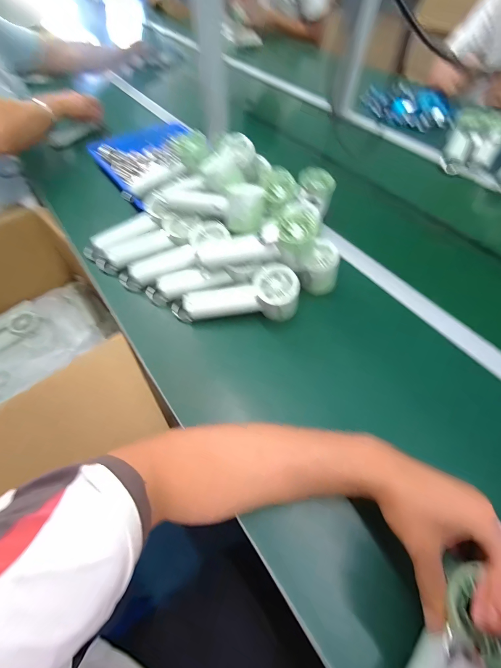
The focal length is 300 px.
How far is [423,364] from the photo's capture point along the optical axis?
0.47m

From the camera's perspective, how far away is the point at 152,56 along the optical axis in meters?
1.20

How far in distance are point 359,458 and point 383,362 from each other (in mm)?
261

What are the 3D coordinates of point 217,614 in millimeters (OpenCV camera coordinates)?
(-52, 442, 464)

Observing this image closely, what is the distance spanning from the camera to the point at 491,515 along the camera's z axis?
0.25m

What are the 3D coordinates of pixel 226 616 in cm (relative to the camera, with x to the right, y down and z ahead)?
(-3.8, 44.0, 45.9)

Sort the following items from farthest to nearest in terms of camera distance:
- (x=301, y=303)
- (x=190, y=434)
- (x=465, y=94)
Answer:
(x=465, y=94)
(x=301, y=303)
(x=190, y=434)

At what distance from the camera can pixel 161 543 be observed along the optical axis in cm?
51.5

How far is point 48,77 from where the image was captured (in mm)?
1057

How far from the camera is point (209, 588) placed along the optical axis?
485mm

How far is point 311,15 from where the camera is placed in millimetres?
1418

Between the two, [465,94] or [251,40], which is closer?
[465,94]

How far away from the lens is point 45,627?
0.579ft

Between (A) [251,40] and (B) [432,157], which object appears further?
(A) [251,40]

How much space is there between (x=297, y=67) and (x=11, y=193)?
1.57 m

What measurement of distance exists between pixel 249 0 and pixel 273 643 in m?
2.41

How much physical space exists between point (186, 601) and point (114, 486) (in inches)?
14.68

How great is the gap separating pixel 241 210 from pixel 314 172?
0.758 feet

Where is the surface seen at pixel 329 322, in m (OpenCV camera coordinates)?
(0.152, -0.023, 0.566)

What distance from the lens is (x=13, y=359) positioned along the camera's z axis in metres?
0.71

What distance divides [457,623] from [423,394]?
0.926 feet

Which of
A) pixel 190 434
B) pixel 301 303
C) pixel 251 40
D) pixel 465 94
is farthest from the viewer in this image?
pixel 251 40

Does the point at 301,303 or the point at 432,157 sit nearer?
the point at 301,303
